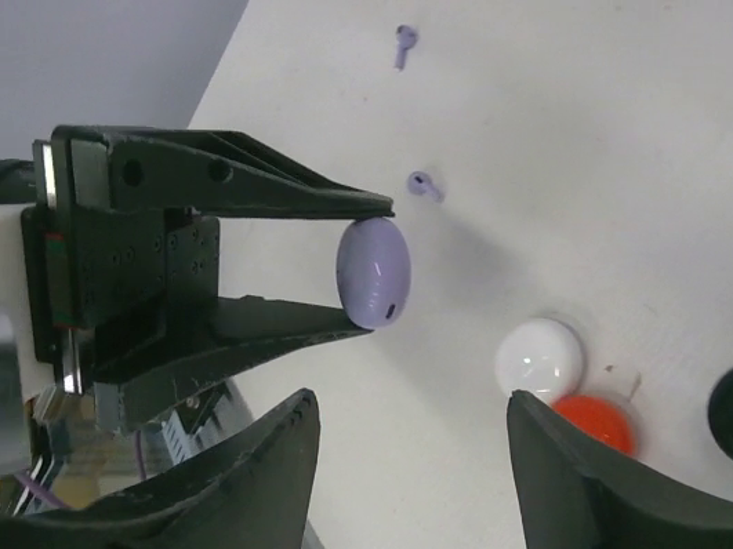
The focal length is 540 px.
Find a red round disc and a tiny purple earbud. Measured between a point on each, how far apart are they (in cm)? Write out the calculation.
Red round disc: pixel (592, 414), depth ≈ 26.3 cm
Tiny purple earbud: pixel (421, 185), depth ≈ 37.0 cm
Offset in the image plane ≈ 16.5 cm
Depth offset = 37.0 - 26.3 = 10.7 cm
Straight-line distance = sqrt(offset in the image plane^2 + depth offset^2) = sqrt(16.5^2 + 10.7^2) = 19.7 cm
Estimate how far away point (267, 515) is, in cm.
9.6
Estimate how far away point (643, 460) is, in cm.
26.1
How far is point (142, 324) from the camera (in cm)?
20.7
